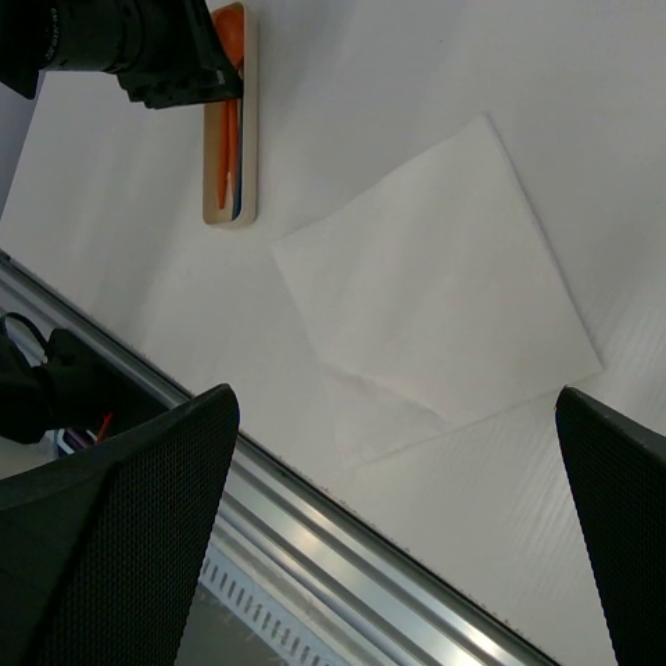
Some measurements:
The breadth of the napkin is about 19.9 cm.
